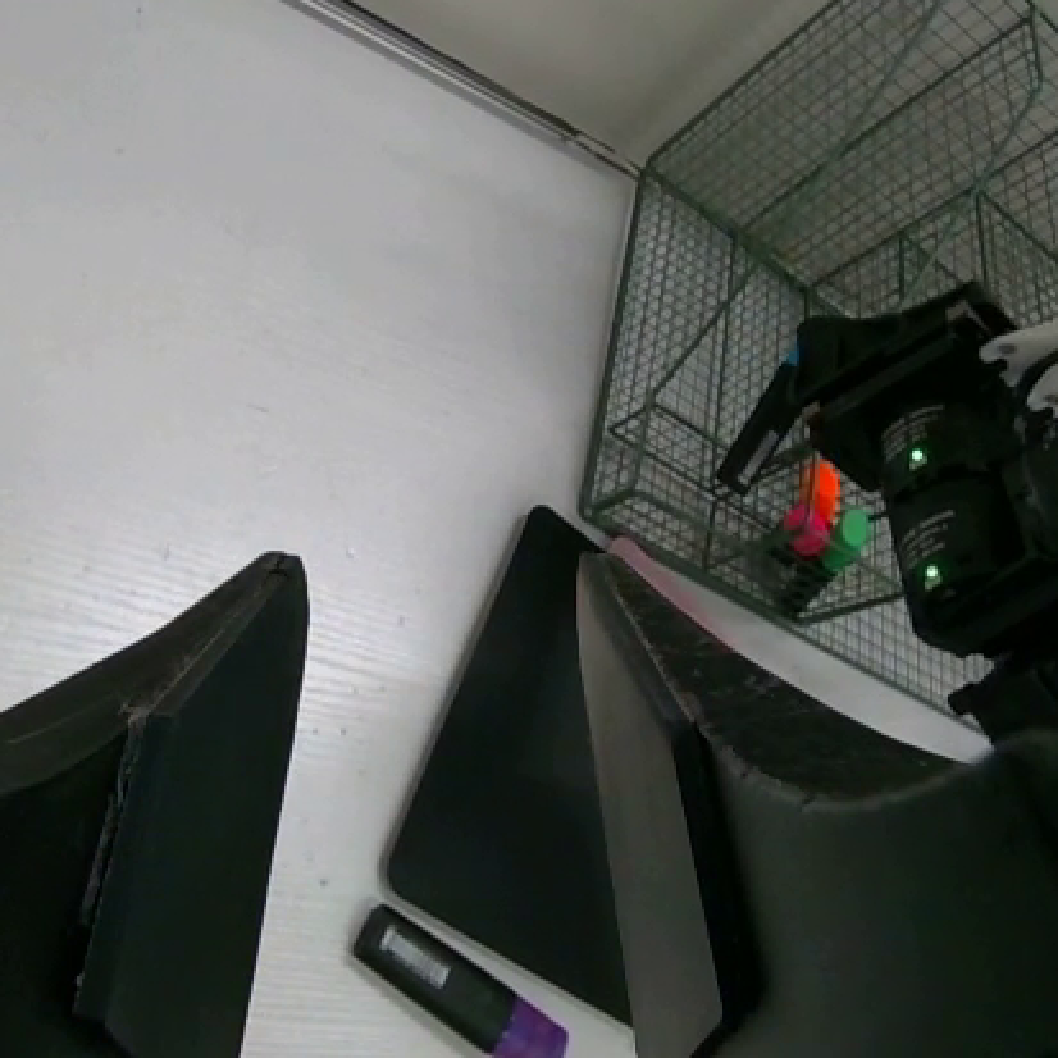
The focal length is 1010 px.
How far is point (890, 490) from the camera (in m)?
0.425
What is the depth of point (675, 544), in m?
0.603
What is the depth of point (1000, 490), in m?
0.392
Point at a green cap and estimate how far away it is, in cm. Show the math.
Pixel: (849, 536)
Endpoints: (832, 570), (862, 510)
Size in pixels = sqrt((862 - 832)**2 + (570 - 510)**2) = 67 px
Real size ~ 3.9 cm
Depth = focal length * real size / size in pixels = 1010 * 3.9 / 67 = 58.8 cm
